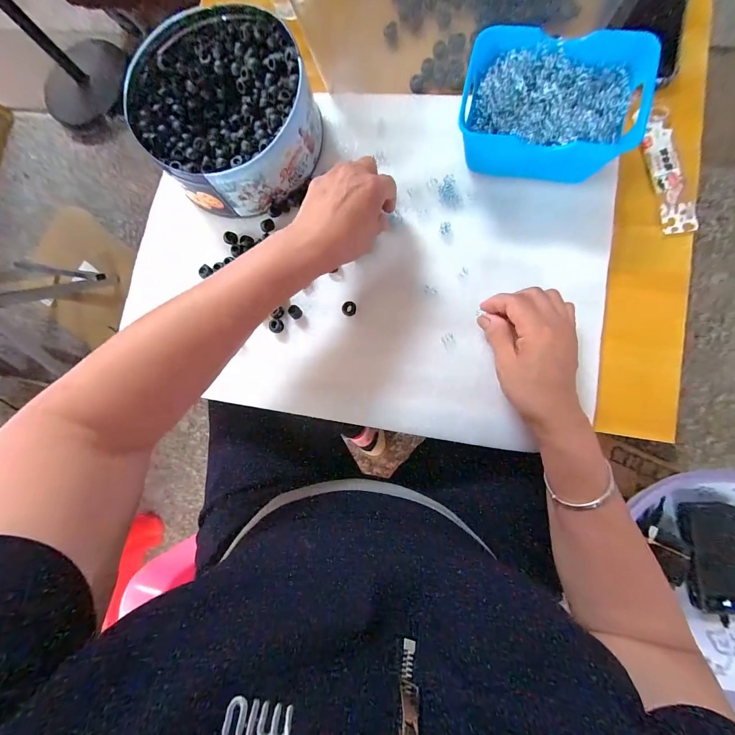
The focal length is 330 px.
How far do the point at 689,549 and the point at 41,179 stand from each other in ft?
6.770

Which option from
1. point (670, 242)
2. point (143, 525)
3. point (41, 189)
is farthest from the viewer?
point (41, 189)

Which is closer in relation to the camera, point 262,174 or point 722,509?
point 262,174

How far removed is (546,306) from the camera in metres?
0.291

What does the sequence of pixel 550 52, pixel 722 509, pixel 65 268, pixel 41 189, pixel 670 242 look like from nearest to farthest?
pixel 550 52
pixel 670 242
pixel 722 509
pixel 65 268
pixel 41 189

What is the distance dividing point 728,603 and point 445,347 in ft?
1.997

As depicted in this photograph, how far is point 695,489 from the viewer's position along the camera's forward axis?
1.707 ft

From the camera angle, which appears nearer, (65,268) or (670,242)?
(670,242)

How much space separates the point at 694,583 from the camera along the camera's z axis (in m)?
0.510

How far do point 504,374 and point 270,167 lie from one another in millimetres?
317

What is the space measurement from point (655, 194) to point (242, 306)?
40.9 cm

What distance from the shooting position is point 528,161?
1.031 feet

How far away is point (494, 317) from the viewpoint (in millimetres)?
319

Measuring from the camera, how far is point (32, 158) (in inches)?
46.99

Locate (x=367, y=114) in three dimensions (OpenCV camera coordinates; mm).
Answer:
(0, -301, 397)

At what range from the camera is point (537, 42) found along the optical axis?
0.975 ft

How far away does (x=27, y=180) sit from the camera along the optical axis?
3.917ft

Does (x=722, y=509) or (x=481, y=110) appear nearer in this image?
(x=481, y=110)

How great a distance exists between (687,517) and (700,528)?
0.024 meters

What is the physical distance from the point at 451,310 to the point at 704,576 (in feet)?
1.973

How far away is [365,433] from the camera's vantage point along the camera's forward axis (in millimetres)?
739

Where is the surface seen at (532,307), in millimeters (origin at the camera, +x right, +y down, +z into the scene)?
(143, -52, 289)

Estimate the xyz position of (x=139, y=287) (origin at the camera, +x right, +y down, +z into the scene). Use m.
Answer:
(-0.270, -0.095, 0.395)
